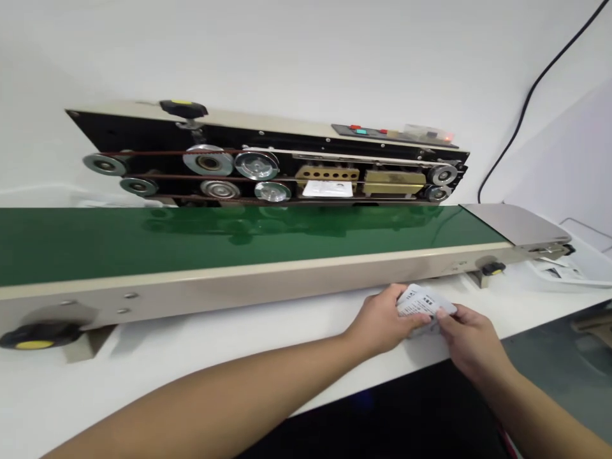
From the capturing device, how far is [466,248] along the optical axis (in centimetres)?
22.3

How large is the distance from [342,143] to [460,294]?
1.368ft

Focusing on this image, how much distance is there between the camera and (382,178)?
1.018 ft

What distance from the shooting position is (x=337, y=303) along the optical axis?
32.2 centimetres

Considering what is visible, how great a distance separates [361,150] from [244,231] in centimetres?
27.0

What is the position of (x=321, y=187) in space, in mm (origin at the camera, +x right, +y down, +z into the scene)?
(22, -77, 292)

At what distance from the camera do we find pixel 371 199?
1.173 feet

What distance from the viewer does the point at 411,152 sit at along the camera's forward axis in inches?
12.46

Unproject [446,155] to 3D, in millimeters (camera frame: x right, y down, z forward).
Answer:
(253, -185, 318)

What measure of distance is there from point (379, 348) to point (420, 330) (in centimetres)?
8.6

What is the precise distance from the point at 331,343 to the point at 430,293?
0.152 meters

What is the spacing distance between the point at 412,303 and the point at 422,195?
0.882 feet

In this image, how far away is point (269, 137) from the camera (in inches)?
14.03

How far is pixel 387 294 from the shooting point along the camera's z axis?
25.4 cm

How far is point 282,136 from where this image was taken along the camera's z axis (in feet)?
1.154

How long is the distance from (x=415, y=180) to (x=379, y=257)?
19.8 centimetres

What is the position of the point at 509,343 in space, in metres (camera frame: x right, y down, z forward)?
(1.007, 0.786, 0.765)

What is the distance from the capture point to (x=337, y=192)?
0.279 meters
